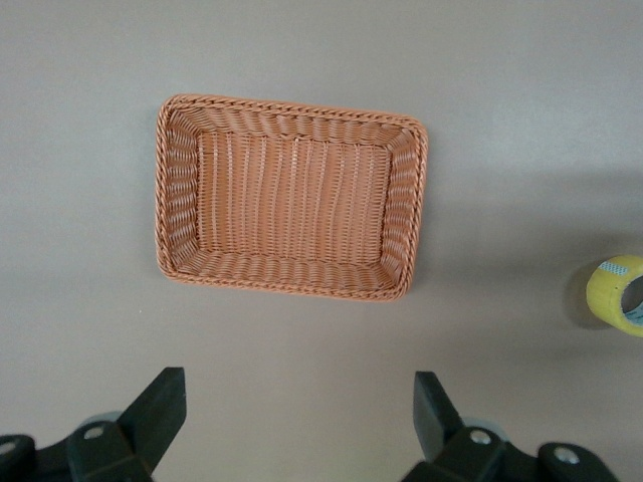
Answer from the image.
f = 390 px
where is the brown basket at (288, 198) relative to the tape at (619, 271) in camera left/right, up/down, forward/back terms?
left: 47.2cm; up: 10.5cm; forward: 1.0cm
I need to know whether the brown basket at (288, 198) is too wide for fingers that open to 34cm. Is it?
no
